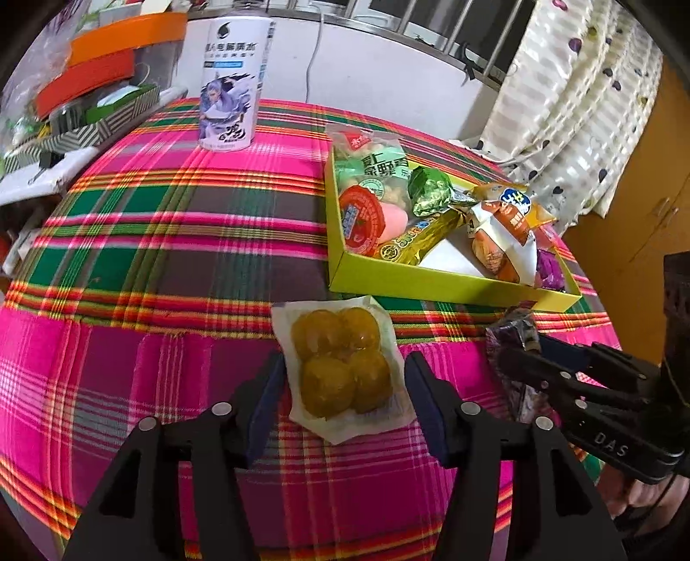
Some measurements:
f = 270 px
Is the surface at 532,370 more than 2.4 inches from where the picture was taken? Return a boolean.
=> True
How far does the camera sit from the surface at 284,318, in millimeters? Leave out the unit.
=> 133
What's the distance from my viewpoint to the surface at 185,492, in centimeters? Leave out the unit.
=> 7.4
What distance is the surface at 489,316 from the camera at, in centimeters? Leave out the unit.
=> 18.8
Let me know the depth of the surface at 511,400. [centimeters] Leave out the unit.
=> 14.0
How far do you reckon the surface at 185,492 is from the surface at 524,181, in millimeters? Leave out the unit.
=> 1059
